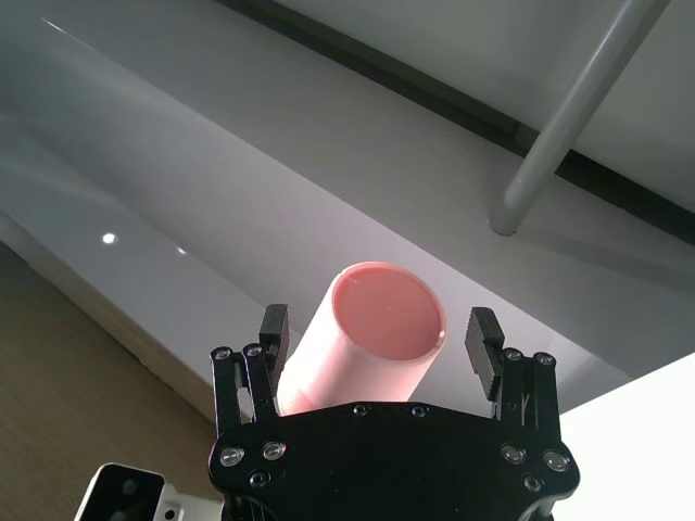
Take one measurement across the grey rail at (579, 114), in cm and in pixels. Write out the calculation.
Actual size ~ 4.4 cm
Edge pixels: (561, 102), (589, 121)
Size in the image = sqrt((589 - 561)**2 + (121 - 102)**2) = 34 px
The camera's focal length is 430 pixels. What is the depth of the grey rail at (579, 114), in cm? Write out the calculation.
Distance from the camera = focal length * actual size / size in the image = 430 * 4.4 / 34 = 55.6 cm
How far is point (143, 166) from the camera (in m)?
1.085
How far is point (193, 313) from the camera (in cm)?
111.8
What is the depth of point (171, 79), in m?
0.899
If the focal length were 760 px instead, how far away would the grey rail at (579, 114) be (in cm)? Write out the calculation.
Distance from the camera = focal length * actual size / size in the image = 760 * 4.4 / 34 = 98.4 cm
